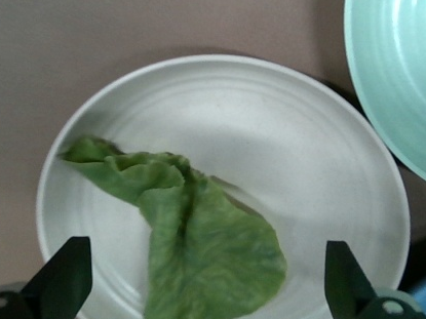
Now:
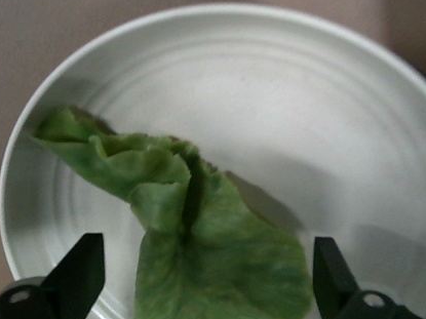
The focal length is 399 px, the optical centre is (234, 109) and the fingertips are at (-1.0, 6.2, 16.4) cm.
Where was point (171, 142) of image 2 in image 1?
[168, 156]
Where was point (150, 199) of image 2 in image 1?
[154, 201]
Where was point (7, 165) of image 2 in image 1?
[45, 184]
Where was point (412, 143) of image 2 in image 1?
[346, 144]
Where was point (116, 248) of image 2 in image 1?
[128, 244]
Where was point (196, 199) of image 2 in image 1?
[190, 198]
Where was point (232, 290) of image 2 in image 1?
[223, 271]
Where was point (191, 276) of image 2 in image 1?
[190, 260]
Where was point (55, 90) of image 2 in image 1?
[79, 124]
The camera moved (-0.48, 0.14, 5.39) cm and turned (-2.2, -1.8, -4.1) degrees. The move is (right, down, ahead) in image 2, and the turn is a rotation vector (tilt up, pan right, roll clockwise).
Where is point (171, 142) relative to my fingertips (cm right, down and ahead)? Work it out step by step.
In image 1: (168, 156)
Lens distortion: small
Without the rotation = (168, 156) rotated by (2.2, 1.8, 4.1) degrees = (178, 136)
Parallax in x = 178 - 171 = 7 px, too small to triangulate
Estimated depth: about 16.7 cm
Right of the camera = (x - centre x) * depth / focal length = (171 - 234) * 16.7 / 399 = -2.6 cm
Down from the camera = (y - centre y) * depth / focal length = (142 - 109) * 16.7 / 399 = 1.4 cm
Offset = (right, down, depth) - fingertips = (-2.6, 1.4, 16.7) - (-1.0, 6.2, 16.4) = (-1.6, -4.8, 0.3) cm
Would the fingertips close on that exact spot? no
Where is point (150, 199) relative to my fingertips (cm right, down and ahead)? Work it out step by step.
In image 1: (154, 201)
Lens distortion: small
Without the rotation = (154, 201) rotated by (2.2, 1.8, 4.1) degrees = (162, 179)
Parallax in y = 179 - 199 = -20 px
Pixels from centre = 179 - 109 = 70 px
Depth = (focal length * move down - pixels from centre * move ahead) / parallax = (399 * 0.14 - 70 * 5.39) / (-20) = (55.86 - 377.3) / (-20) = -321.44 / (-20) = 16.1 cm
Right of the camera = (x - centre x) * depth / focal length = (150 - 234) * 16.1 / 399 = -3.4 cm
Down from the camera = (y - centre y) * depth / focal length = (199 - 109) * 16.1 / 399 = 3.6 cm
Offset = (right, down, depth) - fingertips = (-3.4, 3.6, 16.1) - (-1.0, 6.2, 16.4) = (-2.4, -2.6, -0.3) cm
Would the fingertips close on that exact spot? no
